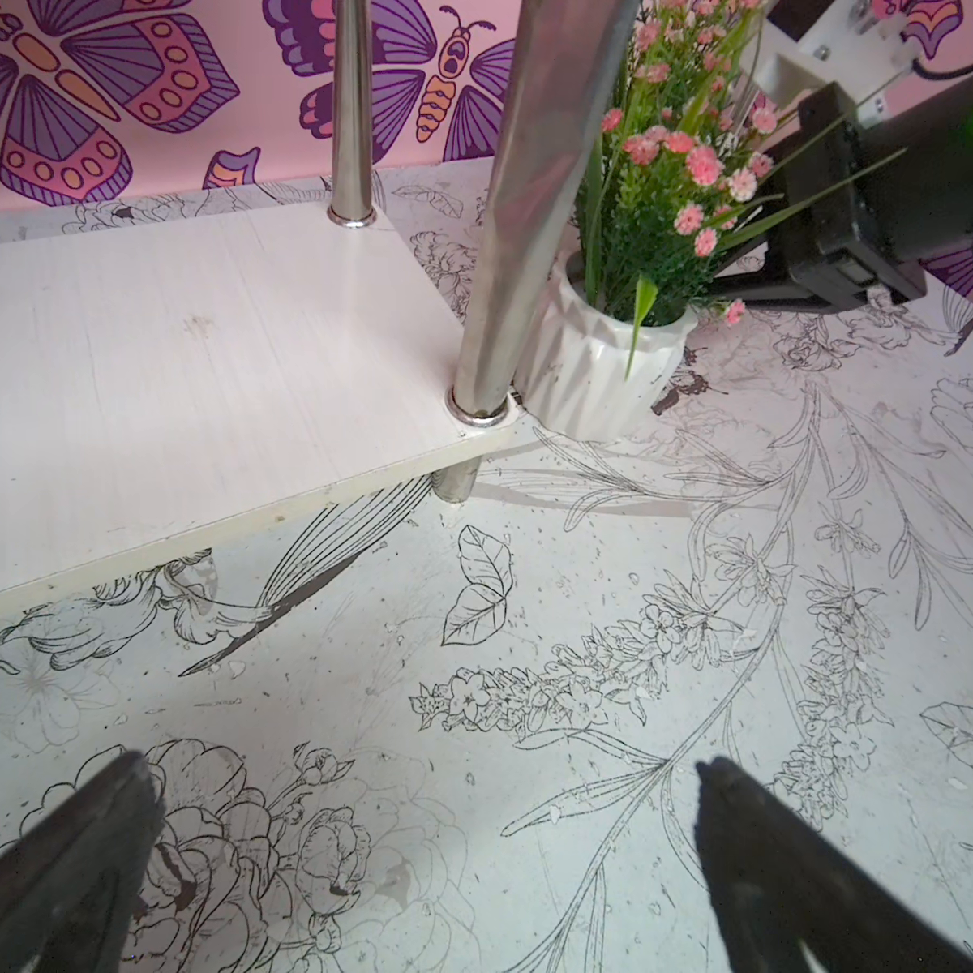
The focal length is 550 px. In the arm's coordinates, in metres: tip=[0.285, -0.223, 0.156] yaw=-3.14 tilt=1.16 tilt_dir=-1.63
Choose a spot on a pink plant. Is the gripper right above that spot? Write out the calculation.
Pink plant: pixel (688, 220)
Going straight down, the gripper lands at: (379, 874)
Gap right in the picture: about 0.104 m
Gap up in the picture: about 0.193 m
Picture right, in the arm's axes = (cos(yaw), sin(yaw)) = (cos(-3.14), sin(-3.14)) = (-1.000, -0.002)
Picture up, in the arm's axes = (-sin(yaw), cos(yaw)) = (0.002, -1.000)
Move = gap right * picture right + gap up * picture up = 0.104 * (-1.000, -0.002) + 0.193 * (0.002, -1.000) = (-0.104, -0.193) m
Goal = tip + move = (0.285, -0.223) + (-0.104, -0.193) = (0.181, -0.416) m
Distance to move = sqrt((-0.104)^2 + (-0.193)^2) = 0.219 m
Lined up (within 0.02 m)? 0.219 >= 0.02, so no
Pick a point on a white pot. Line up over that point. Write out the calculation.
White pot: pixel (575, 387)
Going straight down, the gripper lands at: (379, 874)
Gap right in the picture: about 0.097 m
Gap up in the picture: about 0.214 m
Picture right, in the arm's axes = (cos(yaw), sin(yaw)) = (cos(-3.14), sin(-3.14)) = (-1.000, -0.002)
Picture up, in the arm's axes = (-sin(yaw), cos(yaw)) = (0.002, -1.000)
Move = gap right * picture right + gap up * picture up = 0.097 * (-1.000, -0.002) + 0.214 * (0.002, -1.000) = (-0.097, -0.214) m
Goal = tip + move = (0.285, -0.223) + (-0.097, -0.214) = (0.188, -0.437) m
Distance to move = sqrt((-0.097)^2 + (-0.214)^2) = 0.235 m
Lined up already (within 0.02 m)? 0.235 >= 0.02, so no
